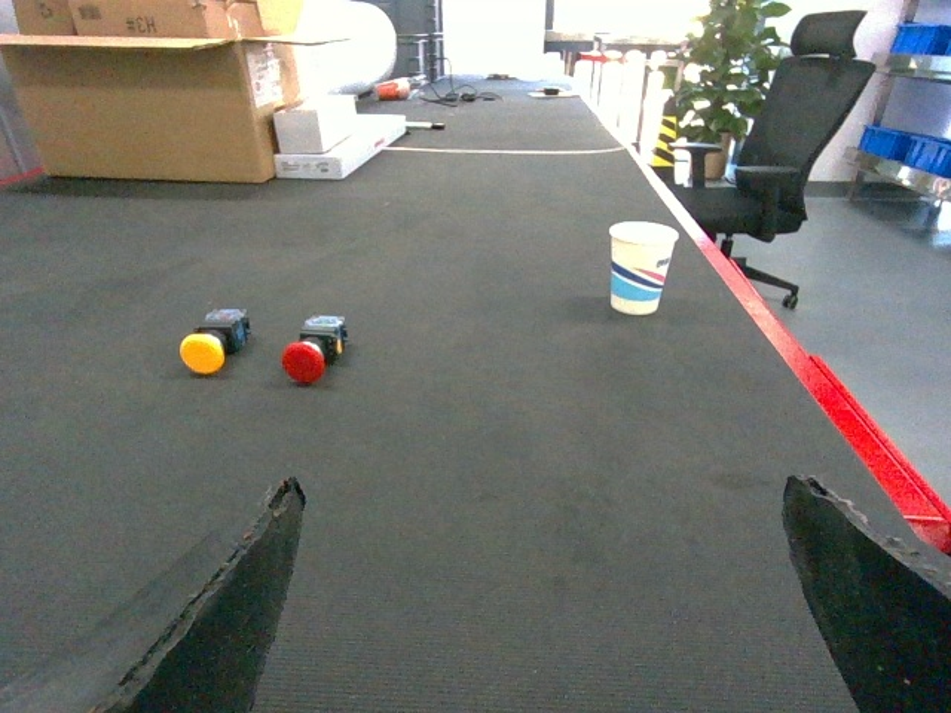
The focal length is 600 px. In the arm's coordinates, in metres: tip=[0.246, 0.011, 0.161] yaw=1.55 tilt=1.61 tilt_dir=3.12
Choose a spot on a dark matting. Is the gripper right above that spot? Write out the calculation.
Dark matting: pixel (543, 474)
Spot straight below the gripper: below the picture
Gap right in the picture: about 0.029 m
Gap up in the picture: about 0.275 m
Picture right, in the arm's axes = (cos(yaw), sin(yaw)) = (cos(1.55), sin(1.55)) = (0.021, 1.000)
Picture up, in the arm's axes = (-sin(yaw), cos(yaw)) = (-1.000, 0.021)
Move = gap right * picture right + gap up * picture up = 0.029 * (0.021, 1.000) + 0.275 * (-1.000, 0.021) = (-0.274, 0.035) m
Target = tip + move = (0.246, 0.011) + (-0.274, 0.035) = (-0.028, 0.046) m
Length of the move = sqrt((-0.274)^2 + 0.035^2) = 0.276 m
Lined up (within 0.02 m)? 0.276 >= 0.02, so no
